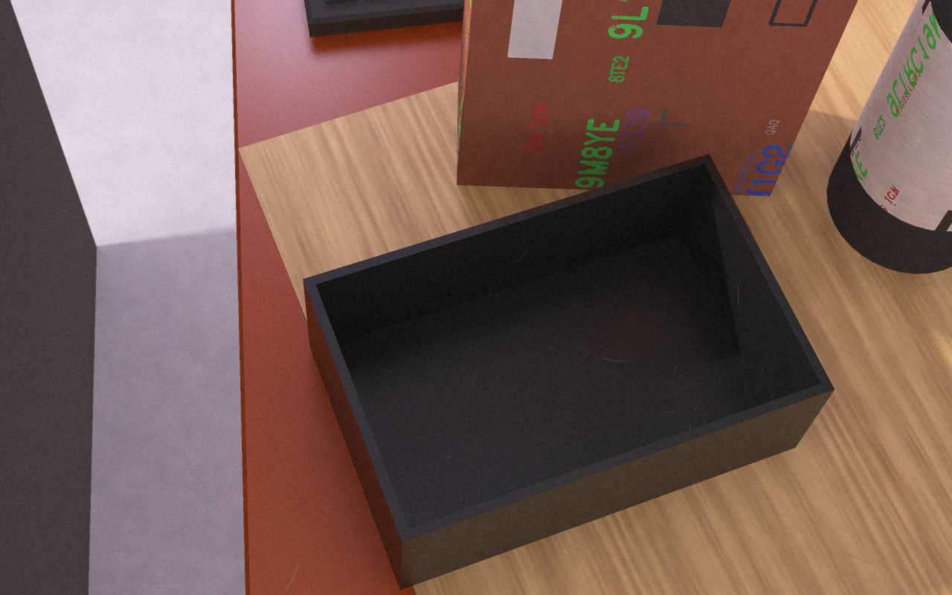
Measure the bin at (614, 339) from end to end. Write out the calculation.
Actual span ≈ 19.0 cm
Opposite edges: (344, 437), (776, 281)
Span in the image = √((776 − 344)² + (437 − 281)²) = 459 px
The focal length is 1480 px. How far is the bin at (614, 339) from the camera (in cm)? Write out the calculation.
Distance = focal length × actual span / span in the image = 1480 × 19.0 / 459 = 61.3 cm
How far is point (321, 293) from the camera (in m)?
0.608
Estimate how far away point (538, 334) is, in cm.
66.2
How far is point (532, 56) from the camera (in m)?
0.609
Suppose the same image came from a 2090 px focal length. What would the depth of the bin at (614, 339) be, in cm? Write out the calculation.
Distance = focal length × actual span / span in the image = 2090 × 19.0 / 459 = 86.5 cm
